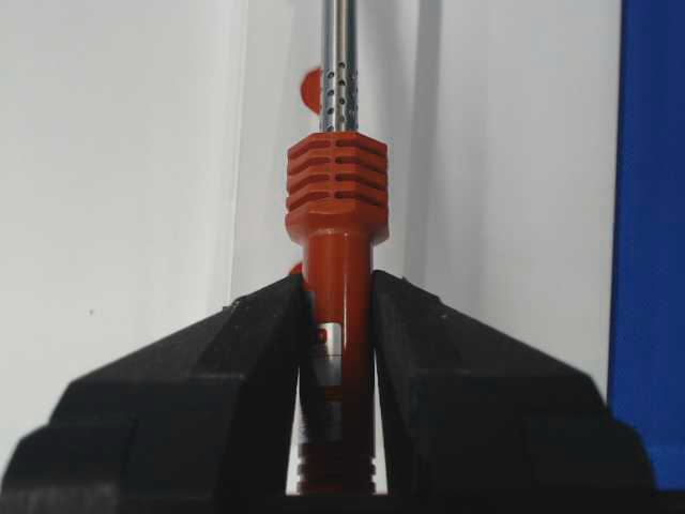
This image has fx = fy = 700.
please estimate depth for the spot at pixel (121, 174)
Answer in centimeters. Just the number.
22.4

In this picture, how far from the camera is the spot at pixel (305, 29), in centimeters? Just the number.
22.5

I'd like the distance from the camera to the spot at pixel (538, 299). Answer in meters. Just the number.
0.250

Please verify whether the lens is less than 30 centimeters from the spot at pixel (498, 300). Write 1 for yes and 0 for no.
1

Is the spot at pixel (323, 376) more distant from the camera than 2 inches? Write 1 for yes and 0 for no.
1

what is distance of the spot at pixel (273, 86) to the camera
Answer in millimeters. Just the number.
223

